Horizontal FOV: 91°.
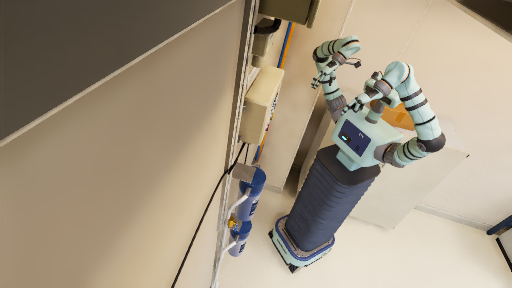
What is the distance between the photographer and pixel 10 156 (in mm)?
169

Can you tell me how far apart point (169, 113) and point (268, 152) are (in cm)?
202.2

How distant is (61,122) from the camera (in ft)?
0.656

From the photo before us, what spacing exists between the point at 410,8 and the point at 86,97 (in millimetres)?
2151

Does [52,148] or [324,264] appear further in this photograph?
[324,264]

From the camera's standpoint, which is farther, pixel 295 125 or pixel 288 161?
pixel 288 161

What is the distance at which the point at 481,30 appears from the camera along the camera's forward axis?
68.10 inches

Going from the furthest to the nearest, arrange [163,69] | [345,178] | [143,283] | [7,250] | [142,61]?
1. [345,178]
2. [143,283]
3. [163,69]
4. [142,61]
5. [7,250]

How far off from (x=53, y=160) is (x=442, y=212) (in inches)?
137.04

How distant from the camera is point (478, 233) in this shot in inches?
108.77

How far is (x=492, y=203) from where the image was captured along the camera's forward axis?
2.570 meters

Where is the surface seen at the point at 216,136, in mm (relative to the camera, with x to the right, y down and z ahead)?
(-108, -20, 695)

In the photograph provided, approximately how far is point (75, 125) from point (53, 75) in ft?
0.757

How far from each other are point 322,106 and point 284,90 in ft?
1.983

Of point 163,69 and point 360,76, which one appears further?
point 360,76

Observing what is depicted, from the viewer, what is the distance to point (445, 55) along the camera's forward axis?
1.875m

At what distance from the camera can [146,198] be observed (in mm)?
388

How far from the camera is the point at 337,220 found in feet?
5.958

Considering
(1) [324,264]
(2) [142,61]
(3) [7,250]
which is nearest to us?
(3) [7,250]

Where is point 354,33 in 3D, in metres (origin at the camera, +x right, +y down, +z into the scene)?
(0.750, -0.841, 1.939)

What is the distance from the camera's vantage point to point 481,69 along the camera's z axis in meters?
1.871

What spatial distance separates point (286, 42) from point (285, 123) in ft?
2.514

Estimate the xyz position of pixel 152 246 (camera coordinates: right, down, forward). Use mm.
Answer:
(-192, 190, 473)
